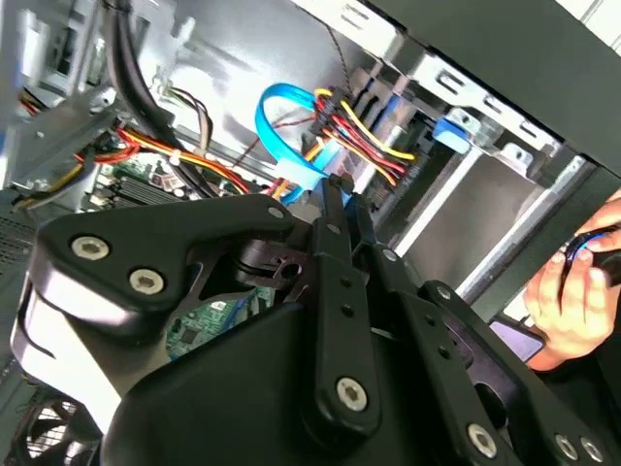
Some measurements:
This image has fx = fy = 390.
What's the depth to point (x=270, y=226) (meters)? Estimated at 0.107 m.
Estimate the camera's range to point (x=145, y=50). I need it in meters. 0.235 m or so.
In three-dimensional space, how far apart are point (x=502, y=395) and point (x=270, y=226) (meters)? Looks like 0.074 m.
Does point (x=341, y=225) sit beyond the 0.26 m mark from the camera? no
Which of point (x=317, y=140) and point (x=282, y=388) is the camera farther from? Probably point (x=317, y=140).
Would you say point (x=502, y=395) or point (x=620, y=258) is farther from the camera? Point (x=620, y=258) sits farther back.
